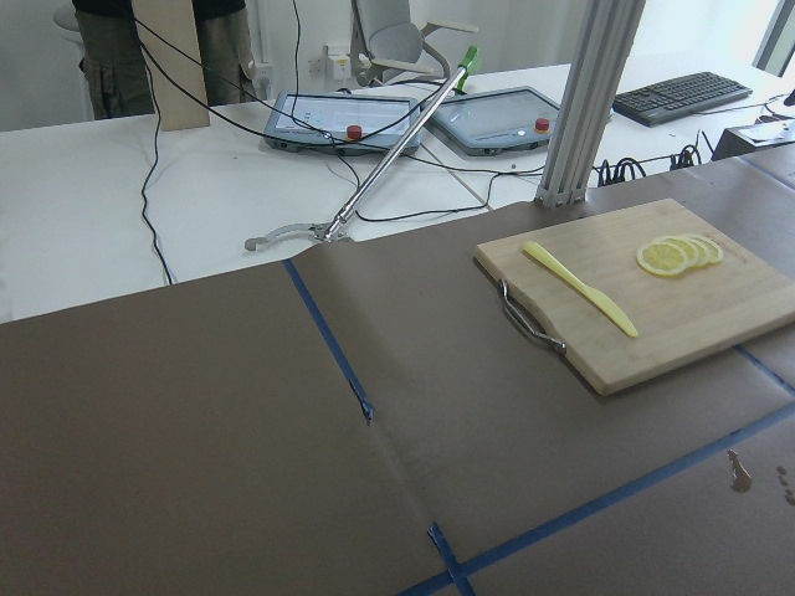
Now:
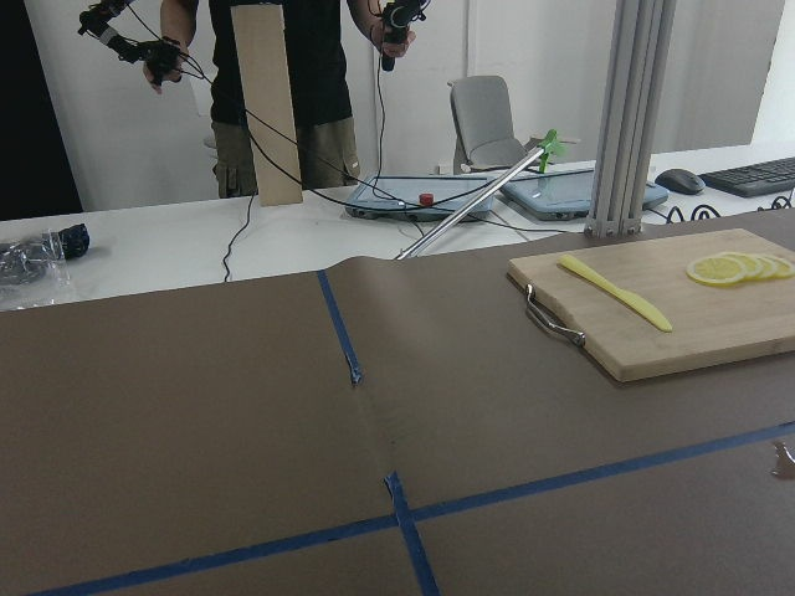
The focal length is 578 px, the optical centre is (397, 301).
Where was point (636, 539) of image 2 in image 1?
[645, 567]
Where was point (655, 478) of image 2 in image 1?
[647, 501]
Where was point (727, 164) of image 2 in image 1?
[628, 84]
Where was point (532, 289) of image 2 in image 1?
[506, 286]
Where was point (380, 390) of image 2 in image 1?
[394, 424]
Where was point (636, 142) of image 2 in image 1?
[594, 122]
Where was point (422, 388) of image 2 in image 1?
[433, 417]
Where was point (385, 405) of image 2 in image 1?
[404, 443]
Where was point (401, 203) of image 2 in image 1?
[327, 135]
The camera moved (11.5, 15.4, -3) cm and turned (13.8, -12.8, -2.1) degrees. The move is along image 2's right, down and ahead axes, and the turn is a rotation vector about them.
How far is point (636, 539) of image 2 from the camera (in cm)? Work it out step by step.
In image 1: (645, 567)
Lens distortion: small
With the camera's turn undone = (645, 567) rotated by (-13.8, 12.8, 2.1) degrees = (867, 838)
Disparity in y = 838 - 539 = 299 px
Pixels from centre = 838 - 301 = 537 px
Depth = (focal length * move down - pixels from centre * move ahead) / disparity = (578 * 15.4 - 537 * (-3)) / 299 = (8901.2 - (-1611)) / 299 = 10512.2 / 299 = 35.2 cm
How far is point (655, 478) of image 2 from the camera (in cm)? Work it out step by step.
In image 1: (647, 501)
Lens distortion: small
With the camera's turn undone = (647, 501) rotated by (-13.8, 12.8, 2.1) degrees = (859, 737)
Disparity in y = 737 - 478 = 259 px
Pixels from centre = 737 - 301 = 436 px
Depth = (focal length * move down - pixels from centre * move ahead) / disparity = (578 * 15.4 - 436 * (-3)) / 259 = (8901.2 - (-1308)) / 259 = 10209.2 / 259 = 39.4 cm
